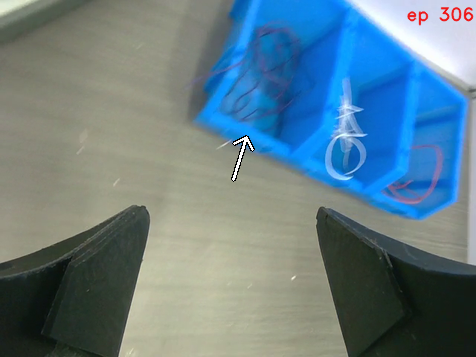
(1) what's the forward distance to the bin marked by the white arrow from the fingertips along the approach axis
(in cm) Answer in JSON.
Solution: {"answer_cm": 21.6}
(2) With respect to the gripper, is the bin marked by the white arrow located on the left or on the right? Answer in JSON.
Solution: {"answer": "right"}
